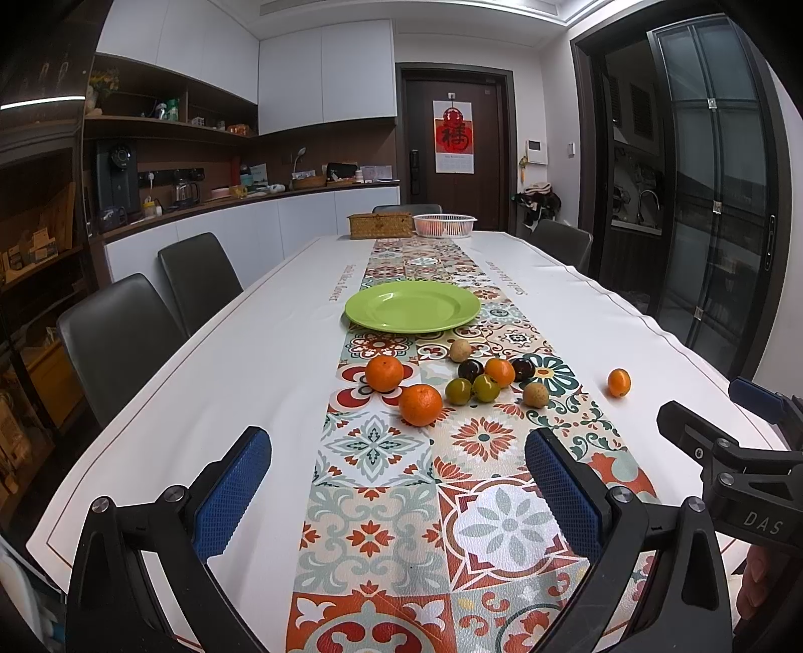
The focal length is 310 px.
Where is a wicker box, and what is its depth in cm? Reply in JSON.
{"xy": [366, 225], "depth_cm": 118.9}
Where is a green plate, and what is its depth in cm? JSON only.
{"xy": [397, 307], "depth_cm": 53.1}
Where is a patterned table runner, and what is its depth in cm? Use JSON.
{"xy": [433, 543], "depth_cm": 17.7}
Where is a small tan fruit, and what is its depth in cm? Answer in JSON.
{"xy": [536, 395], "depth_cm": 28.4}
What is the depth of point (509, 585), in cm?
14.1
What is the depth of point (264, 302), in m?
0.606
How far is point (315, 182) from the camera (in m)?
2.025
